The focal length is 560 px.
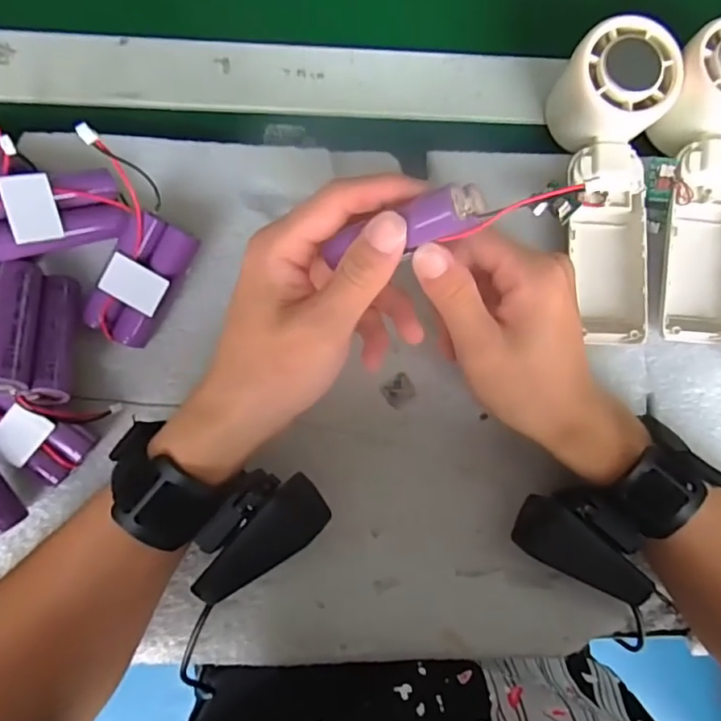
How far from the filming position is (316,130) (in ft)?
1.067

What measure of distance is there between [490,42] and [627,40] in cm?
20.7

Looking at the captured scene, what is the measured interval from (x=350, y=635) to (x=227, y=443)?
14.1 cm

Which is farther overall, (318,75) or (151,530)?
(318,75)

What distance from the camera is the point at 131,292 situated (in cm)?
28.8

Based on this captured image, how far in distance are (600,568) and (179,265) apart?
0.868 ft

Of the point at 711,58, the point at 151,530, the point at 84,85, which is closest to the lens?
the point at 151,530

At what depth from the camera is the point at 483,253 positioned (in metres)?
0.248

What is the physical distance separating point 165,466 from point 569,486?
197mm

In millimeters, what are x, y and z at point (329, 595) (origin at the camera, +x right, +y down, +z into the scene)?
(-16, 125, 303)

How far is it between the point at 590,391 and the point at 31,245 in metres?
0.274

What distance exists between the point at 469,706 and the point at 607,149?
302 millimetres

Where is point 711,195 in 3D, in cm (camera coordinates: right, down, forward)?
(19.8, -9.3, 29.9)

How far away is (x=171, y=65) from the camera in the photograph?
0.324 metres

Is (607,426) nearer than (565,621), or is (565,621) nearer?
(607,426)

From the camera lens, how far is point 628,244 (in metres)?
0.301

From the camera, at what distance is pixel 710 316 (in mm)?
306

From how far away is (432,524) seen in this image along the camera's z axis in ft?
1.011

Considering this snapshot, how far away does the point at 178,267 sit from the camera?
29.3 cm

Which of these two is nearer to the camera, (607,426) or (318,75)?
(607,426)

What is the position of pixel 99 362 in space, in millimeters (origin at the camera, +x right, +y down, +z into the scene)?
(-139, 1, 308)

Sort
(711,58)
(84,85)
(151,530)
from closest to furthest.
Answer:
(151,530) → (711,58) → (84,85)

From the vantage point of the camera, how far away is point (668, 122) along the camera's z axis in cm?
29.6
